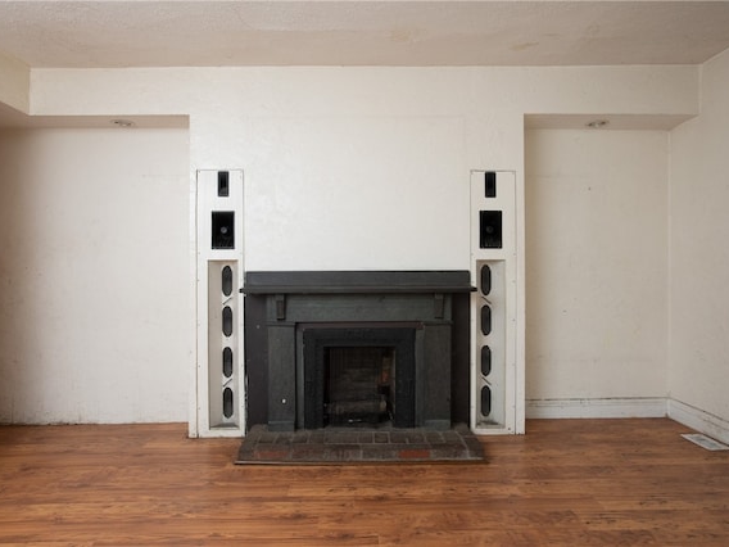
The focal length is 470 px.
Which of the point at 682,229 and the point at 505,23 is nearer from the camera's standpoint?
the point at 505,23

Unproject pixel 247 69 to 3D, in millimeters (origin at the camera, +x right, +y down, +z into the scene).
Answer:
(-787, -1361, 3147)

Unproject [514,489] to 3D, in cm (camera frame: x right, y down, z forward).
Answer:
(77, 111, 246)

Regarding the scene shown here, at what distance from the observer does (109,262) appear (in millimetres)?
3461

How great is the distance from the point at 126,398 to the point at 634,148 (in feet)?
13.9

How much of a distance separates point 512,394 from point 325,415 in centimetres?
128

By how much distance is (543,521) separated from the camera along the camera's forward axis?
7.08ft

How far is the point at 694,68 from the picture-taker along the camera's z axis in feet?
10.7

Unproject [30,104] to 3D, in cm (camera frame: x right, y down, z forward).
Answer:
(-223, -113, 311)

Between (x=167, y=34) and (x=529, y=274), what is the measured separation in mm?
2886

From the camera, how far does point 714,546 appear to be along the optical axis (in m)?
2.01

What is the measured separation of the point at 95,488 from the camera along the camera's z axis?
8.01 ft

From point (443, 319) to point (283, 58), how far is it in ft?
6.53

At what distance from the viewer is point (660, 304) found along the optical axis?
3.62m

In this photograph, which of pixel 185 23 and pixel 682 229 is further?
pixel 682 229

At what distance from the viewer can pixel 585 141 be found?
358 cm

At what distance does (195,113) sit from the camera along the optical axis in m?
3.14

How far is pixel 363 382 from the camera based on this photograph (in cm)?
327

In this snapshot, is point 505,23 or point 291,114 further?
point 291,114

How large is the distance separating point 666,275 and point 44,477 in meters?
4.33

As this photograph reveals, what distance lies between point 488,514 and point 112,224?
3116 mm
